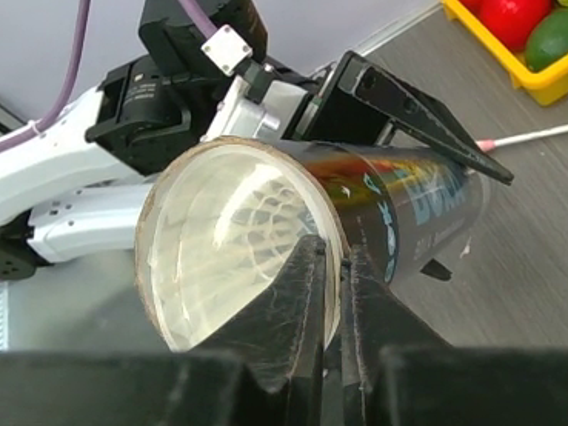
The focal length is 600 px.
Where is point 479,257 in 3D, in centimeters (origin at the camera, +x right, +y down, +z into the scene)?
(18.8, 4.3, 56.7)

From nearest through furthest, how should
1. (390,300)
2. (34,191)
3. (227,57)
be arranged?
(390,300)
(227,57)
(34,191)

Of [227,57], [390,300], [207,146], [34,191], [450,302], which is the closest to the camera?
[390,300]

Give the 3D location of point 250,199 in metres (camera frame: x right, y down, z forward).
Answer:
(-0.009, -0.004, 0.172)

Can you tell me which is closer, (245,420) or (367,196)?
(245,420)

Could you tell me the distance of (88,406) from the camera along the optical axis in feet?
0.113

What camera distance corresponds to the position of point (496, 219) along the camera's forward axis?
575 millimetres

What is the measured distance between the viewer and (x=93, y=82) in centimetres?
78.9

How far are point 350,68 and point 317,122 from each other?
1.38 inches

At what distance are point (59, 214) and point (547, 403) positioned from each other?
58.3cm

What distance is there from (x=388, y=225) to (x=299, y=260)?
63 millimetres

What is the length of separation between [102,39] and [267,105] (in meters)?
0.514

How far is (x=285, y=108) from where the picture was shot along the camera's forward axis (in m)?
0.319

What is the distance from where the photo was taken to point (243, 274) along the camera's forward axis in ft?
0.579

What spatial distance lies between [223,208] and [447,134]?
0.690ft

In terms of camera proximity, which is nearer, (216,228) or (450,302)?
(216,228)

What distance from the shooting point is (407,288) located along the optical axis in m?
0.590

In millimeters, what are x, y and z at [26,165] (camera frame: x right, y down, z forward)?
(-196, -37, 482)

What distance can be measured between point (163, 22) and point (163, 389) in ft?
1.159

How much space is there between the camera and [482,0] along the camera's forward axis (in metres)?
0.650

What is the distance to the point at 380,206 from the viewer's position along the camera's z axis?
185mm

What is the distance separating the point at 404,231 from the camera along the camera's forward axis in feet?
0.671

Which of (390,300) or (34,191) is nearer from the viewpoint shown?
(390,300)
